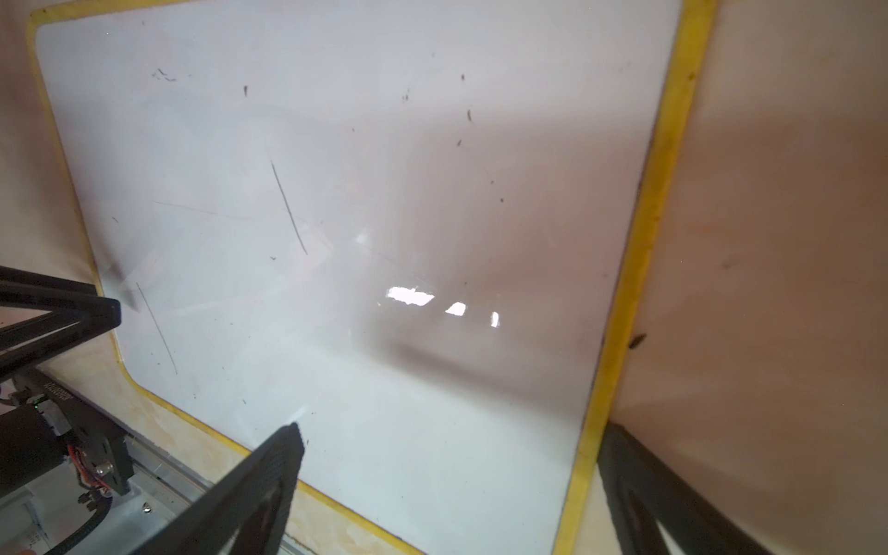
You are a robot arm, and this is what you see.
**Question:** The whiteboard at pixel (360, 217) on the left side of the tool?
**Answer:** yes

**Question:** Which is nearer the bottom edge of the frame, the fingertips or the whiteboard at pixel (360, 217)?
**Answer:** the fingertips

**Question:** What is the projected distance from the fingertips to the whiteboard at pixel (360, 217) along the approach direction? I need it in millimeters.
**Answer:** 45

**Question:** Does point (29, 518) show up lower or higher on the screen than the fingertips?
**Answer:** lower

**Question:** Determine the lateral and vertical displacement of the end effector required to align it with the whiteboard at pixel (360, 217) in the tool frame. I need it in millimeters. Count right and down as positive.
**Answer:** -31, -54

